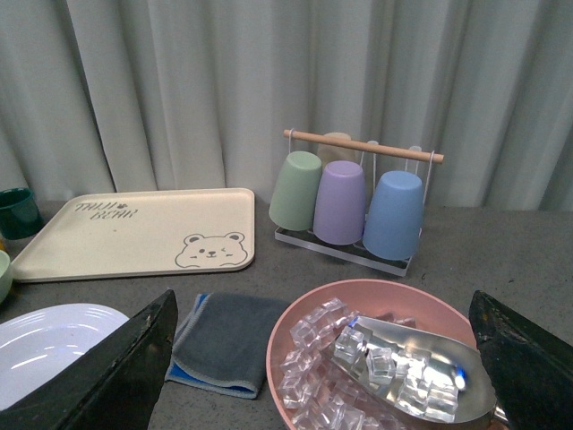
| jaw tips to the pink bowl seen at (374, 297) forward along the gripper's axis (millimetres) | 219 |
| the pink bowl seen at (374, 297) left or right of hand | right |
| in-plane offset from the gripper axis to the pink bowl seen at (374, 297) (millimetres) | right 87 and down 200 |
